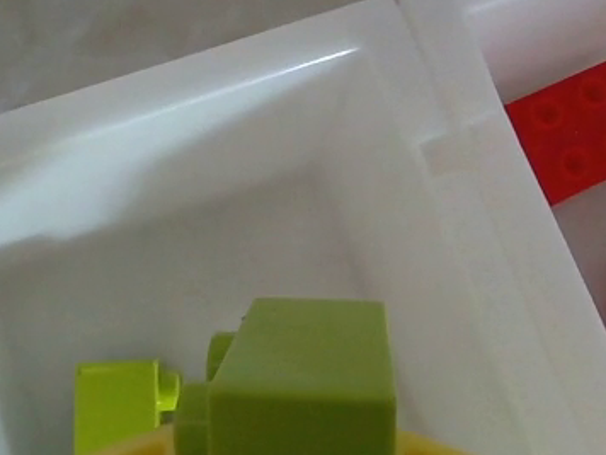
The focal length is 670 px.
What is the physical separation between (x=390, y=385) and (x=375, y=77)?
77mm

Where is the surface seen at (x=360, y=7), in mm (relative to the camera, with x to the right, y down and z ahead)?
(11, -43, 132)

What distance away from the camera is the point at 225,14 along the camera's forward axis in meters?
0.21

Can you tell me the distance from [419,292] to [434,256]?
22 millimetres

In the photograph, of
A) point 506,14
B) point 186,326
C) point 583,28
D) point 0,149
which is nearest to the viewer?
point 0,149

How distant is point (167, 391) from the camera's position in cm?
16.2

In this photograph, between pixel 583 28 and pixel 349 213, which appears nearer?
pixel 583 28

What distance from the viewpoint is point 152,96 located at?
124 mm

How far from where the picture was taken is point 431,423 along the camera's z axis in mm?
183

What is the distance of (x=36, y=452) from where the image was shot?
0.564ft

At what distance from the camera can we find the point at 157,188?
0.539 feet

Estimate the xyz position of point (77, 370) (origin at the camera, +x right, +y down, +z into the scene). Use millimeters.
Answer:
(-53, 33, 155)

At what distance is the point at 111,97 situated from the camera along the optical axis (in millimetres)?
123

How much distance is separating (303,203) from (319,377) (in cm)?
13.2

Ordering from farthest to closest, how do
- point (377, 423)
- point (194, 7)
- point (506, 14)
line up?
point (194, 7)
point (506, 14)
point (377, 423)

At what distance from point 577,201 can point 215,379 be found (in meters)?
0.17

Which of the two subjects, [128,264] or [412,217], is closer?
[412,217]

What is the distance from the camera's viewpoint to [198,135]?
5.53 inches

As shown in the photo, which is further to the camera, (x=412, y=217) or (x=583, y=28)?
(x=583, y=28)

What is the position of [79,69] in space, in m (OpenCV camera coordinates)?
(-0.070, -0.049, 0.205)

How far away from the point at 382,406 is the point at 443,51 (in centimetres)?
8.6

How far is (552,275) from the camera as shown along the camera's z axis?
0.413 ft
